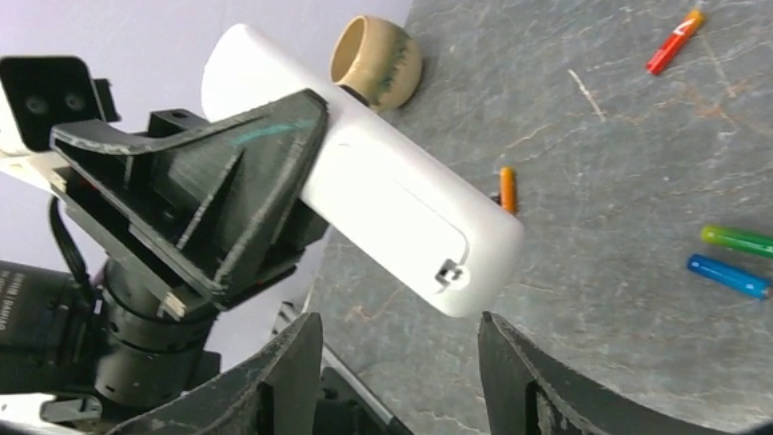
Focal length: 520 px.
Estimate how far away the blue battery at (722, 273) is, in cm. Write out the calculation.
True size ≈ 4.1 cm
Endpoints: (690, 261), (769, 292)
Size in pixels = √((769 − 690)² + (292 − 261)²) = 85 px
Depth = focal length × true size ÷ size in pixels = 520 × 4.1 ÷ 85 = 25.1 cm
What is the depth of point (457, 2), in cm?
60.0
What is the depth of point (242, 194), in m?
0.198
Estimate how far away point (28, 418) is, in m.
0.311
